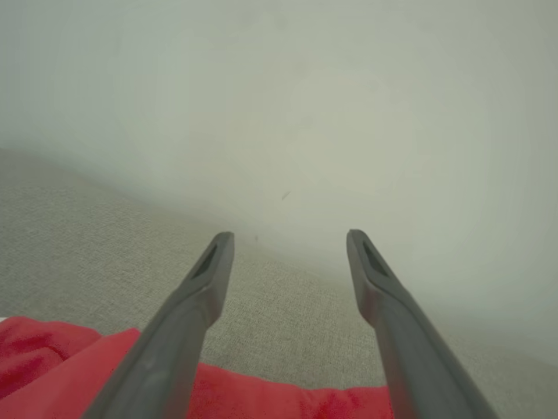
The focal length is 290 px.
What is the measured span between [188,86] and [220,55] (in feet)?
0.206

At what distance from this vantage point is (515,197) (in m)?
0.304

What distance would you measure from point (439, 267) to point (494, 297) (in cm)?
8.9

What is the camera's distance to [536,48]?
0.820ft

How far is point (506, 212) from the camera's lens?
31.3cm

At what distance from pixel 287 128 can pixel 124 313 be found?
0.907 ft

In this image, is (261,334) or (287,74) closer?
(261,334)

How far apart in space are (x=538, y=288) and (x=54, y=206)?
1.874ft

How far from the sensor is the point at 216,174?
438mm

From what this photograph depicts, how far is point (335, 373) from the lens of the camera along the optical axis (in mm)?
177

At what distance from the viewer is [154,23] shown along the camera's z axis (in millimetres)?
378

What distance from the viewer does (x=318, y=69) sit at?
0.330m

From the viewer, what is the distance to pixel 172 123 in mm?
428

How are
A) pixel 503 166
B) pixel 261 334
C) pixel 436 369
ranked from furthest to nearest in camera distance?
pixel 503 166, pixel 261 334, pixel 436 369

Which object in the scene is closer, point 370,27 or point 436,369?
point 436,369

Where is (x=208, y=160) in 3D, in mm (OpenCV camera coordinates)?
(-104, -73, 432)

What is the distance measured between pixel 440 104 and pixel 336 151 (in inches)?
4.95

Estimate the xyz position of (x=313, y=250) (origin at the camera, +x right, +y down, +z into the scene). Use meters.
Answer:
(0.054, 0.064, 0.433)

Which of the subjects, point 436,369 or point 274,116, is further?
point 274,116

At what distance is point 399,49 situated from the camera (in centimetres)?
29.3

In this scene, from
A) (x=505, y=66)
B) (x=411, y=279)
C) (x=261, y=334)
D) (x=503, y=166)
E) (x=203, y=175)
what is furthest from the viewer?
(x=203, y=175)

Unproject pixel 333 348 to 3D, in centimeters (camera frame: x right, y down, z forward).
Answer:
(4.0, 10.1, 19.5)

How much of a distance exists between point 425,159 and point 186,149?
333 millimetres
